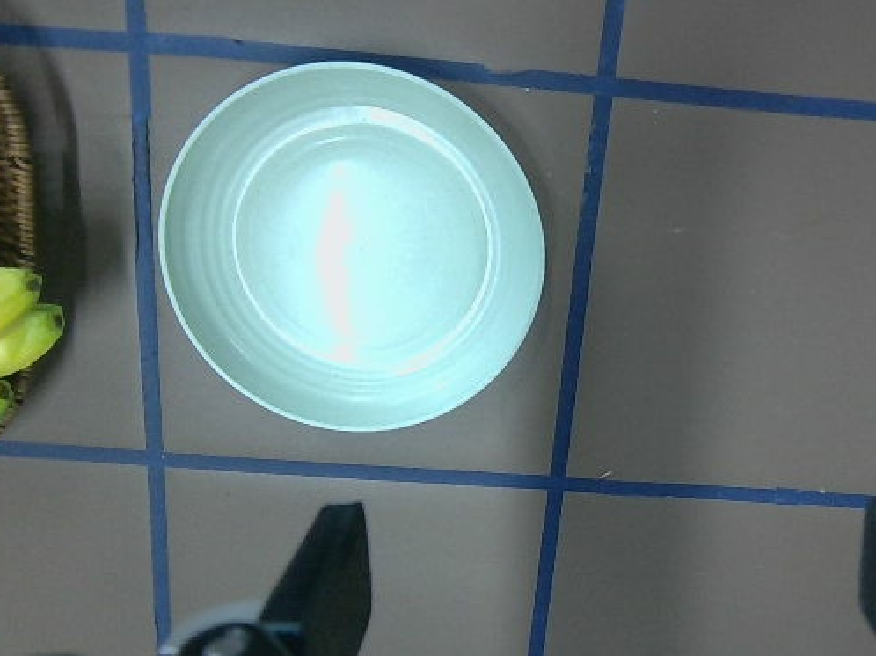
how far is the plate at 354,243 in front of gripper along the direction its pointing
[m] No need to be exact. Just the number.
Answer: 0.29
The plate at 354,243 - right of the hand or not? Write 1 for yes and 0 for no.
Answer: 0
